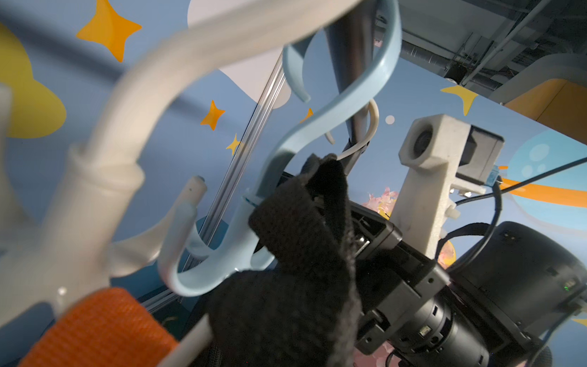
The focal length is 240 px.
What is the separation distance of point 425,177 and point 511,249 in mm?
80

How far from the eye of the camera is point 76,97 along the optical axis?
28.8 centimetres

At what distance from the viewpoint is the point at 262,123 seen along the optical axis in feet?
2.30

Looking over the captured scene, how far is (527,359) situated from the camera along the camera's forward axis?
0.17 m

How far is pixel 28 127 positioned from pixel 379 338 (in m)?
0.40

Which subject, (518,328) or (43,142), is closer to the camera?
(518,328)

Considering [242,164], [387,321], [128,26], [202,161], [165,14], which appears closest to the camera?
[387,321]

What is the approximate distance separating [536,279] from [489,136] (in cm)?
9.7

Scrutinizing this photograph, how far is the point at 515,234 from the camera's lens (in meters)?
0.18

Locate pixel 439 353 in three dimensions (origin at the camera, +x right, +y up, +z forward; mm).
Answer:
(104, -114, 166)

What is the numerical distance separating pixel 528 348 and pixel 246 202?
0.23m

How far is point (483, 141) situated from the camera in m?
0.16

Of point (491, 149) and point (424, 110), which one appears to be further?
point (424, 110)

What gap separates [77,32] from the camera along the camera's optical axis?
10.40 inches

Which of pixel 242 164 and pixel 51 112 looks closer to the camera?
pixel 51 112

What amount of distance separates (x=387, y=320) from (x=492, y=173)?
119mm

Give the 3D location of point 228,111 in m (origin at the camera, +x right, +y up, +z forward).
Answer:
(-0.161, 0.159, 0.579)

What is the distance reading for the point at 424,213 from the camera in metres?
0.17

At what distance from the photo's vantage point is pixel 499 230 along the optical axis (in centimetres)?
19.1

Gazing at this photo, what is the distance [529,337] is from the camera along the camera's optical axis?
0.563ft

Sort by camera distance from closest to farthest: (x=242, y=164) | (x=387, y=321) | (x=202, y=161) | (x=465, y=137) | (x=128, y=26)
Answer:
(x=387, y=321), (x=465, y=137), (x=128, y=26), (x=202, y=161), (x=242, y=164)

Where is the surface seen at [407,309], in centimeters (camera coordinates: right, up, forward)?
(6.5, -6.8, 13.5)

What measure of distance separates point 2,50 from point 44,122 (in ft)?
0.24
